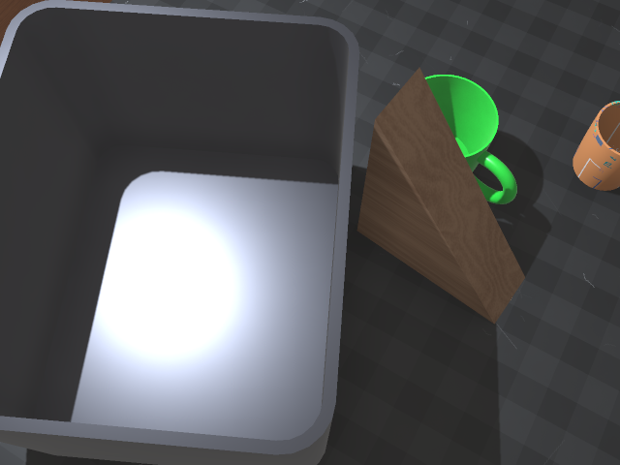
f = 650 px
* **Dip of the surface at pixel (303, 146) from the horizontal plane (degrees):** 90
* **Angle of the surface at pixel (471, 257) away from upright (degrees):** 39
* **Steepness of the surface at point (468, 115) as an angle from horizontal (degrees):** 86
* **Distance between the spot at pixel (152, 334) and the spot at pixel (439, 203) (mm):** 220
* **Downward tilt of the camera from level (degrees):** 66
